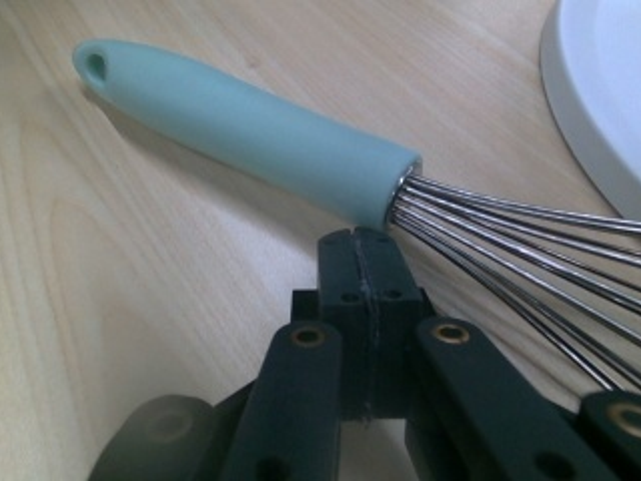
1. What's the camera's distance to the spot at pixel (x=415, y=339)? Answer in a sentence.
Its depth is about 6.9 centimetres.
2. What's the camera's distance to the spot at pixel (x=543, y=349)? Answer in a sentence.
Its depth is about 10.7 centimetres.
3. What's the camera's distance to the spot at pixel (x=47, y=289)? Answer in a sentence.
Its depth is about 11.9 centimetres.
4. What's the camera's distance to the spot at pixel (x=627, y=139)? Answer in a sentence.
Its depth is about 12.4 centimetres.
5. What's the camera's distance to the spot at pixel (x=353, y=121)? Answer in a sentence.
Its depth is about 14.6 centimetres.
